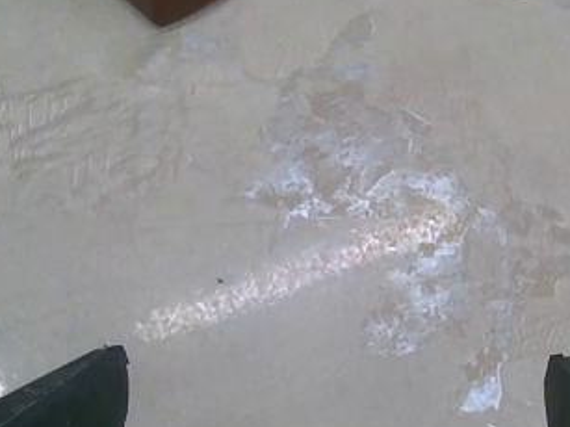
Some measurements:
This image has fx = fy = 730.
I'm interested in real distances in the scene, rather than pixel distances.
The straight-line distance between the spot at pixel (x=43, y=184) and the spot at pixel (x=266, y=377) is 12.6 cm.
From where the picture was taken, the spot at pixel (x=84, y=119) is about 33.5 cm away.
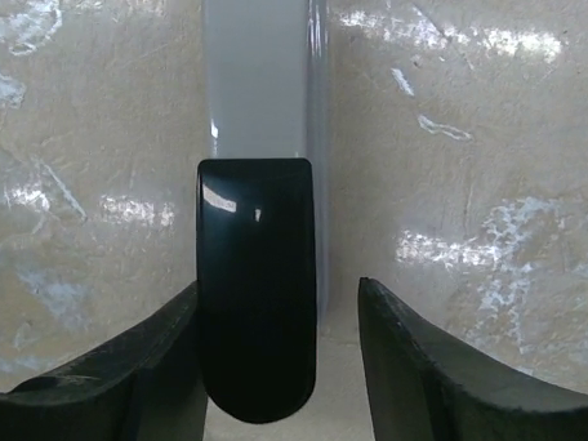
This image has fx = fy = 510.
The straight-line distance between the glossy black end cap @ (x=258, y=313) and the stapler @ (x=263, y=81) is 5.2 cm.
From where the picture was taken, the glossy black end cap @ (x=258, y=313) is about 11.4 cm away.
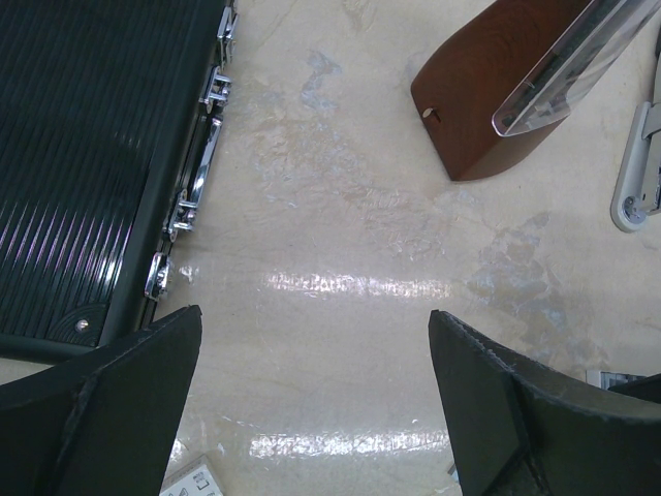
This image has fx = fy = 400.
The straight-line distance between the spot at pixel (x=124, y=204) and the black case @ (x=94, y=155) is 3.4 cm.
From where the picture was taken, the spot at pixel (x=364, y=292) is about 32.2 cm away.
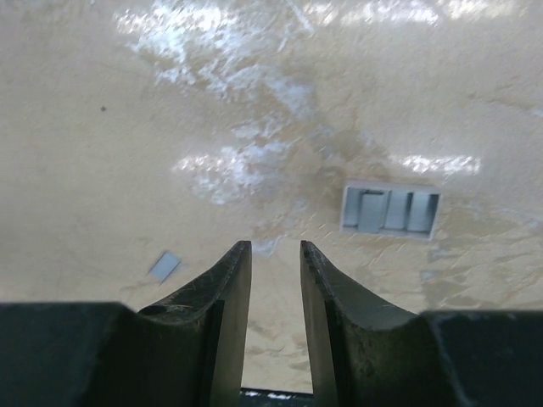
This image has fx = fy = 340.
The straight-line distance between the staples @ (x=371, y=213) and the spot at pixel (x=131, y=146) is 15.4 cm.
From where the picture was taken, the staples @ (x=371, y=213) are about 19.3 cm away.
